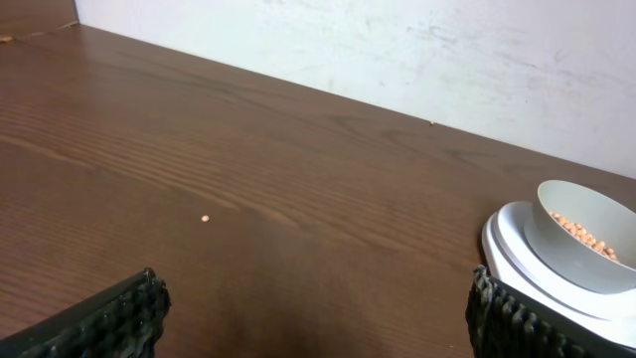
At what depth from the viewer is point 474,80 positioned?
0.547m

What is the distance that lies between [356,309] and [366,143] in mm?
271

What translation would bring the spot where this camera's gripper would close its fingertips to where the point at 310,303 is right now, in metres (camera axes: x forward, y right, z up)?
(0.165, -0.007, -0.066)

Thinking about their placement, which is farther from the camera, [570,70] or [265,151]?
[570,70]

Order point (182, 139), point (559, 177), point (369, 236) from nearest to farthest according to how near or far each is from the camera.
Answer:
point (369, 236) → point (182, 139) → point (559, 177)

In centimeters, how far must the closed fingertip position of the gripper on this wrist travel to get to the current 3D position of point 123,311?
5.0

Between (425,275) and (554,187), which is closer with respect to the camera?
(425,275)

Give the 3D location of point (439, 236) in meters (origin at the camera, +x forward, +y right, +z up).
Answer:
(0.356, 0.131, -0.063)

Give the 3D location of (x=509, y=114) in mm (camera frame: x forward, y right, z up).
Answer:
(572, 336, 115)

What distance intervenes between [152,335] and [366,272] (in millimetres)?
225

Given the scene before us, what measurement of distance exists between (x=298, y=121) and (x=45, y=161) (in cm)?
30.2

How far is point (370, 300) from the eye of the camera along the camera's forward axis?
10.78 inches

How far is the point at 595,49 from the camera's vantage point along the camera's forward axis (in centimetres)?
49.2

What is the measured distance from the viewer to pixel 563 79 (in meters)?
0.523

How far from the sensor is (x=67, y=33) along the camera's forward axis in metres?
0.557

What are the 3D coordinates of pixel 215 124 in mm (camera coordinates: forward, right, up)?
(432, -142, 73)

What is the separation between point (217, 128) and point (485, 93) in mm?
450

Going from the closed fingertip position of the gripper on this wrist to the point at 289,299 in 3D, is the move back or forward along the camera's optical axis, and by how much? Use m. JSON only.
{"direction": "forward", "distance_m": 0.163}

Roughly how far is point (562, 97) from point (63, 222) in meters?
0.704

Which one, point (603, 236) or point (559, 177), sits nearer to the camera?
point (603, 236)

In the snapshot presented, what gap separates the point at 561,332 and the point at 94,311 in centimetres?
9.7

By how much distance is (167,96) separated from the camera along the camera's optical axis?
1.512 feet

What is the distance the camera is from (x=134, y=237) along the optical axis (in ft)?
0.890

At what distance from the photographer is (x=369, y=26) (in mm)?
525

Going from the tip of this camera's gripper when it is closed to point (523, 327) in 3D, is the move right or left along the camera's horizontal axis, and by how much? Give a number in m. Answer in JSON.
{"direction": "right", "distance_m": 0.048}

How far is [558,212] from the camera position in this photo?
350 millimetres

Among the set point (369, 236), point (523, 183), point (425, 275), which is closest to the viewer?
point (425, 275)
